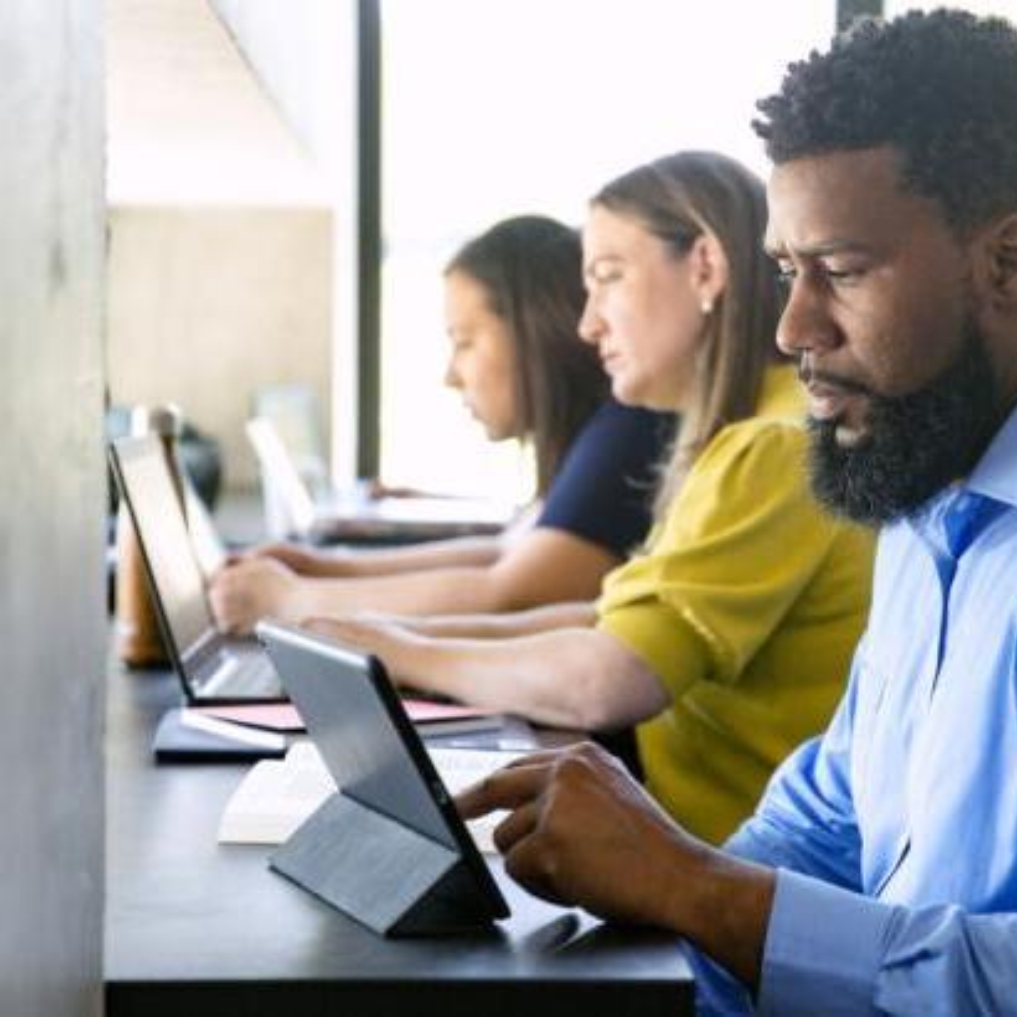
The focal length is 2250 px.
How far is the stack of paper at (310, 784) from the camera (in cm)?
156.2
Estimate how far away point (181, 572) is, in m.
2.303
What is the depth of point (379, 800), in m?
1.271
